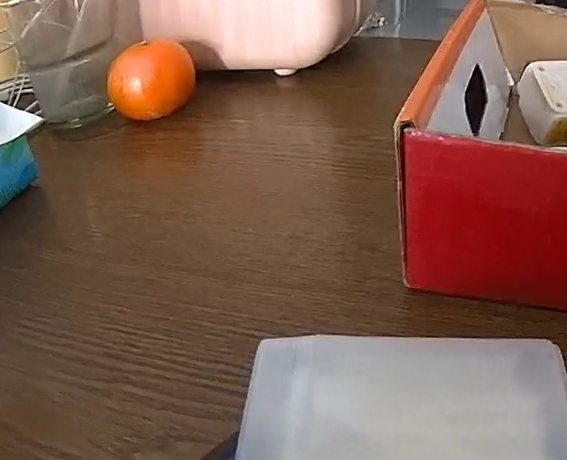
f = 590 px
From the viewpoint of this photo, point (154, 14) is 44.6 cm away.
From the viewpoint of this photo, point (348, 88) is 42.0 cm away.
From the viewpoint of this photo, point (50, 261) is 28.8 cm away.
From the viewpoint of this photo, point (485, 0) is 35.5 cm away.
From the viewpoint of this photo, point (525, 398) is 12.6 cm away.
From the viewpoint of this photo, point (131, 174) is 35.2 cm away.
